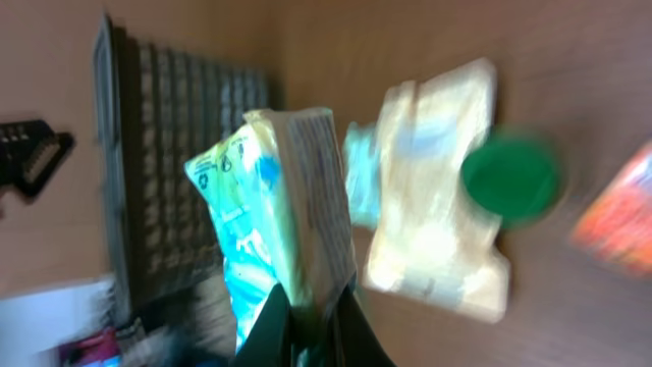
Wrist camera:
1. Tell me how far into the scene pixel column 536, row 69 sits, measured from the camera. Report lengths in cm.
28.8 centimetres
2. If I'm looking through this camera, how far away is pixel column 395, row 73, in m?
0.411 metres
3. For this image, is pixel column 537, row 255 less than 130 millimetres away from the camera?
no
